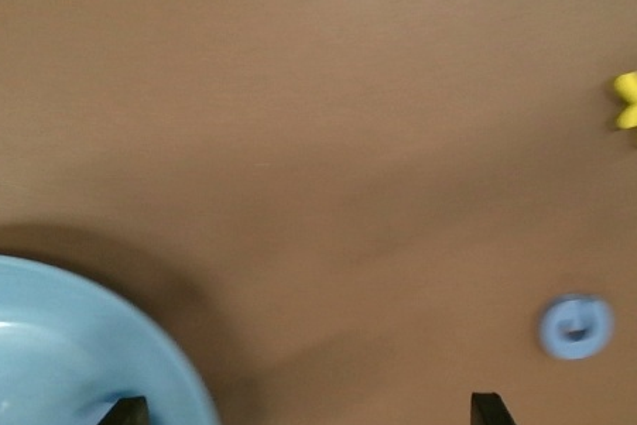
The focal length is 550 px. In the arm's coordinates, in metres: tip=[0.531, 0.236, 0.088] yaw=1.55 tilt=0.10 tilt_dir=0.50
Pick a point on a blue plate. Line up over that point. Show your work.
Blue plate: at (14, 352)
Going straight down, the gripper lands at: (311, 293)
Offset right in the picture: about -0.136 m
Offset up in the picture: about -0.022 m
Picture right, in the arm's axes = (cos(yaw), sin(yaw)) = (cos(1.55), sin(1.55)) = (0.021, 1.000)
Picture up, in the arm's axes = (-sin(yaw), cos(yaw)) = (-1.000, 0.021)
Move = offset right * picture right + offset up * picture up = -0.136 * (0.021, 1.000) + (-0.022) * (-1.000, 0.021) = (0.019, -0.136) m
Target = tip + move = (0.531, 0.236) + (0.019, -0.136) = (0.550, 0.100) m
Length of the move = sqrt(0.019^2 + (-0.136)^2) = 0.137 m
Lined up before moving (within 0.02 m)? 0.137 >= 0.02, so no
